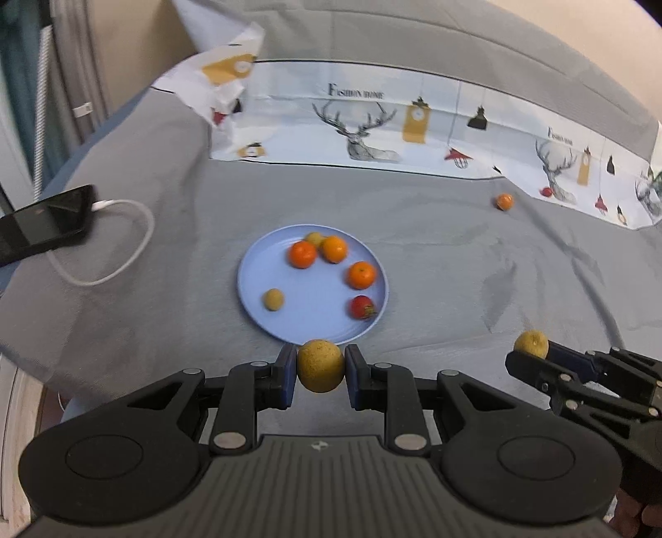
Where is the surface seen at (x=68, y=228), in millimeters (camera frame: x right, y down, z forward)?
(-246, -47, 218)

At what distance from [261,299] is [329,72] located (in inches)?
20.14

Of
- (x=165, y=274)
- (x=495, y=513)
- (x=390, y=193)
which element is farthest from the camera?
(x=390, y=193)

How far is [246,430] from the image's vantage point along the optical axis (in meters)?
0.064

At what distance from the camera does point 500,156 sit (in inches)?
26.93

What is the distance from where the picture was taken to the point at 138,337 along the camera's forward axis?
275 millimetres

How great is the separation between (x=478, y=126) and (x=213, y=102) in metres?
0.621

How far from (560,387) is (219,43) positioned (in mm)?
723

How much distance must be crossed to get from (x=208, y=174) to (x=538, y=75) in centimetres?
83.0

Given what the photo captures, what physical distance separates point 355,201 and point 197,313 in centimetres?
32.6

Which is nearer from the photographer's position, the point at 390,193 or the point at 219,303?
the point at 219,303

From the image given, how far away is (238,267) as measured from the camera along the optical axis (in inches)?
16.51

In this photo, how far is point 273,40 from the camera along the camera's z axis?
1.644 ft

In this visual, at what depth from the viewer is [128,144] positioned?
1.069ft

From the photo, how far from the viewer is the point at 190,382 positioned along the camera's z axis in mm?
86

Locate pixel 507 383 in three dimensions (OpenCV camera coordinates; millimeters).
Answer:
(247, 143, 341)

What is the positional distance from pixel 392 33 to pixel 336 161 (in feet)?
1.082

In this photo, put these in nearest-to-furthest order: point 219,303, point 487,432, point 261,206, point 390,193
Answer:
point 487,432 → point 219,303 → point 261,206 → point 390,193

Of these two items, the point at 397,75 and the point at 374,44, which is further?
the point at 397,75

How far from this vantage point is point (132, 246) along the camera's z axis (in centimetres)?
28.2

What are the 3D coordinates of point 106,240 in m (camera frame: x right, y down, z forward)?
(-0.218, -0.037, 0.253)

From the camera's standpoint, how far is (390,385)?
0.292 ft

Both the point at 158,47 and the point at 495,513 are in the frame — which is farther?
the point at 158,47
